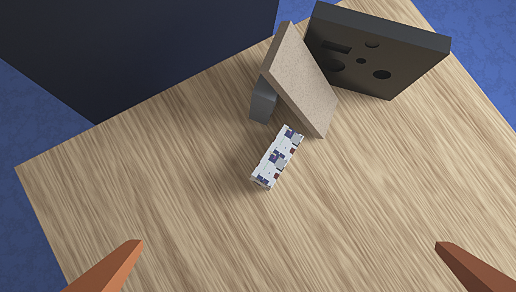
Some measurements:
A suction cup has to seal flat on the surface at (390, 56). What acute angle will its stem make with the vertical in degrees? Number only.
90
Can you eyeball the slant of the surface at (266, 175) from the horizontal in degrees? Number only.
0
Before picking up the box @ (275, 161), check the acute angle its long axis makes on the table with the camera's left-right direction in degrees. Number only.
57
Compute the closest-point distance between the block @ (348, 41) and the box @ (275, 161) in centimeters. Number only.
12.3
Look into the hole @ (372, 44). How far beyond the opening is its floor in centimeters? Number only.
0.3
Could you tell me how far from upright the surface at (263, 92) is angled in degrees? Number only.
90
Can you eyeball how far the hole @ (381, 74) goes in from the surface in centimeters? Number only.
1.2
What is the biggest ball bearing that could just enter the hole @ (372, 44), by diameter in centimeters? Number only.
2.1
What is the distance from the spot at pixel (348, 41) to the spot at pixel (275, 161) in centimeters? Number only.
22.0
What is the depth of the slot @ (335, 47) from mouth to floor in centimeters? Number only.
0.6
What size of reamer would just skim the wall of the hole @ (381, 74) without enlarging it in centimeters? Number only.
3.0
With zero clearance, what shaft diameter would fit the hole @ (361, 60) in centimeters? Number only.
1.7
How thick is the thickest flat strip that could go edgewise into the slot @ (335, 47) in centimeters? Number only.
2.1
